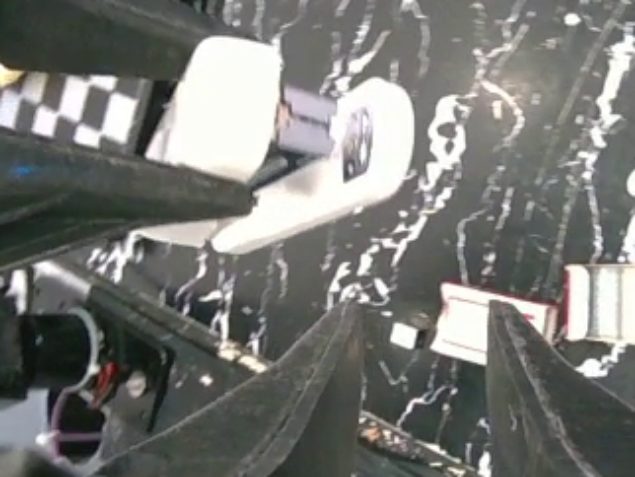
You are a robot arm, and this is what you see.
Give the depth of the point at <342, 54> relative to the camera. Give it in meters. Approx. 0.519 m
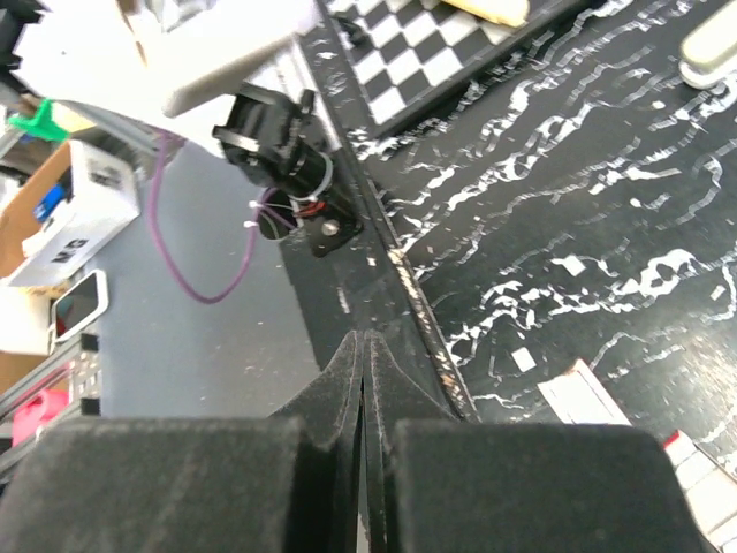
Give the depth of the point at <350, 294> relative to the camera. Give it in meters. Approx. 0.487 m
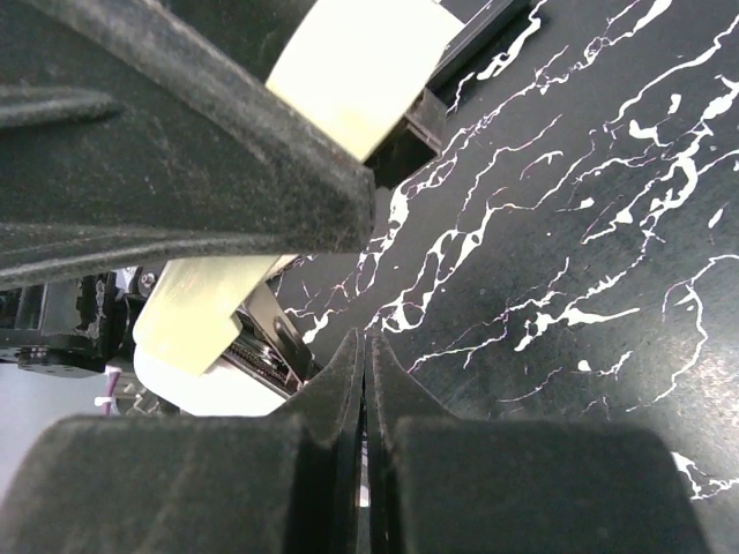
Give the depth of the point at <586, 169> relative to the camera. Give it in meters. Approx. 0.258 m
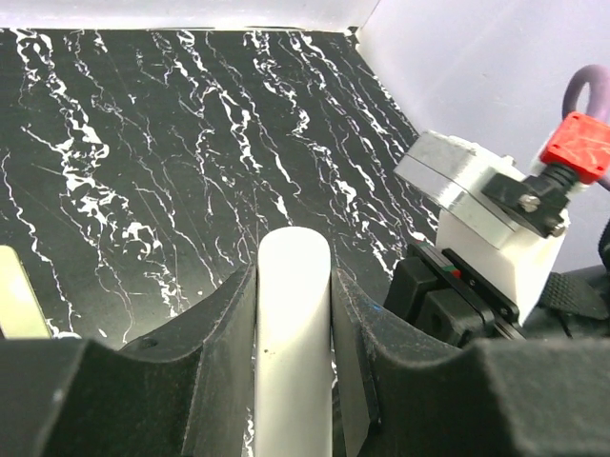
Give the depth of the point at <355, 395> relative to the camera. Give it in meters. Approx. 0.088 m
